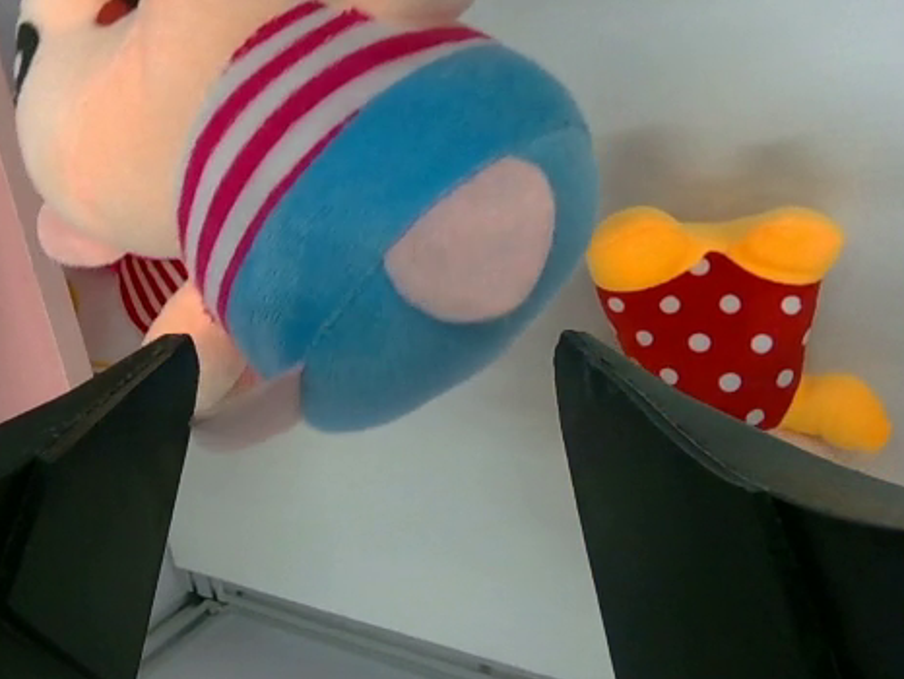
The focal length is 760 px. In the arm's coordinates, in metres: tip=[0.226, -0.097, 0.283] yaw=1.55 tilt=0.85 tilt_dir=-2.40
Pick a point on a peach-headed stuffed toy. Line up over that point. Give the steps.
Peach-headed stuffed toy: pixel (365, 177)
Spot straight below the gripper: (373, 354)
Error right in the picture ≈ 0.001 m
Error up in the picture ≈ 0.036 m
Picture right, in the arm's axes = (cos(yaw), sin(yaw)) = (cos(1.55), sin(1.55)) = (0.021, 1.000)
Picture up, in the arm's axes = (-sin(yaw), cos(yaw)) = (-1.000, 0.021)
Move = error right × picture right + error up × picture up = 0.001 × (0.021, 1.000) + 0.036 × (-1.000, 0.021) = (-0.036, 0.002) m
New position = tip + move = (0.226, -0.097) + (-0.036, 0.002) = (0.190, -0.095) m
Length of the move = √((-0.036)² + 0.002²) = 0.036 m
Lined up before the move (within 0.02 m)? 0.036 ≥ 0.02, so no
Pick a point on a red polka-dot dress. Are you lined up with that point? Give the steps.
Red polka-dot dress: pixel (722, 332)
Spot straight below the gripper: (373, 354)
Error right in the picture ≈ 0.014 m
Error up in the picture ≈ -0.061 m (measured parallel to the ground, though from here the point appears above the landing spot)
Picture right, in the arm's axes = (cos(yaw), sin(yaw)) = (cos(1.55), sin(1.55)) = (0.021, 1.000)
Picture up, in the arm's axes = (-sin(yaw), cos(yaw)) = (-1.000, 0.021)
Move = error right × picture right + error up × picture up = 0.014 × (0.021, 1.000) + (-0.061) × (-1.000, 0.021) = (0.061, 0.013) m
New position = tip + move = (0.226, -0.097) + (0.061, 0.013) = (0.287, -0.084) m
Length of the move = √(0.061² + 0.013²) = 0.062 m
Lined up (within 0.02 m)? 0.062 ≥ 0.02, so no
